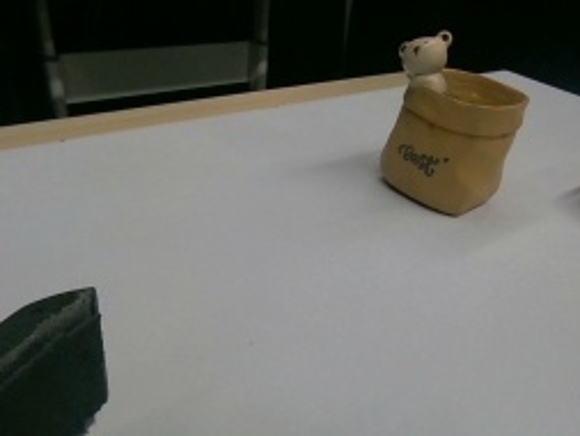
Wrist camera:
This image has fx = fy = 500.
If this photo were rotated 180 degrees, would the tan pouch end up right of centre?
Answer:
no
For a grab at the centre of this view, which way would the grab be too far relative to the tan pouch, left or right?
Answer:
left
